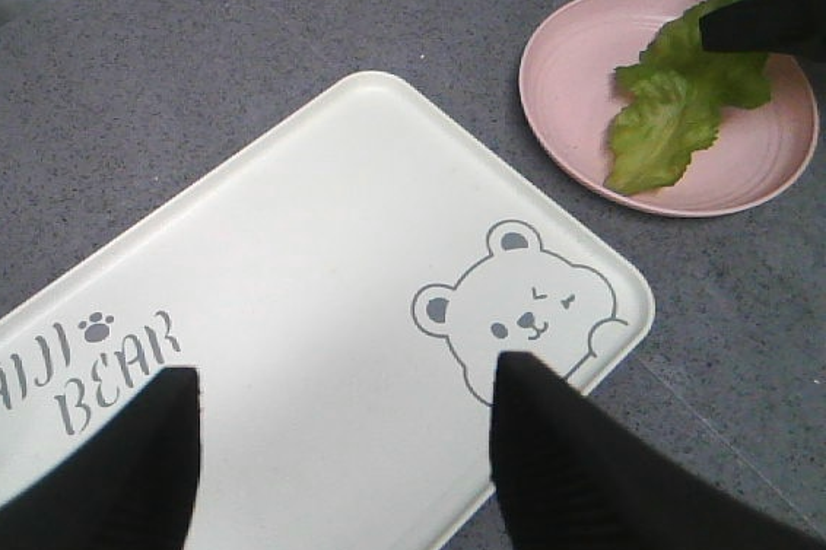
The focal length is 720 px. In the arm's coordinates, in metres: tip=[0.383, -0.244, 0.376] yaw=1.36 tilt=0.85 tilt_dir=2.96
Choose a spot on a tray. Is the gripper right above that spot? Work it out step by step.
Tray: at (345, 277)
Going straight down, the gripper lands at: (342, 537)
Offset right in the picture: about 0.002 m
Offset up in the picture: about 0.148 m
Picture right, in the arm's axes = (cos(yaw), sin(yaw)) = (cos(1.36), sin(1.36)) = (0.209, 0.978)
Picture up, in the arm's axes = (-sin(yaw), cos(yaw)) = (-0.978, 0.209)
Move = offset right * picture right + offset up * picture up = 0.002 * (0.209, 0.978) + 0.148 * (-0.978, 0.209) = (-0.144, 0.033) m
Goal = tip + move = (0.383, -0.244) + (-0.144, 0.033) = (0.239, -0.211) m
Length of the move = sqrt((-0.144)^2 + 0.033^2) = 0.148 m
Lined up (within 0.02 m)? 0.148 >= 0.02, so no
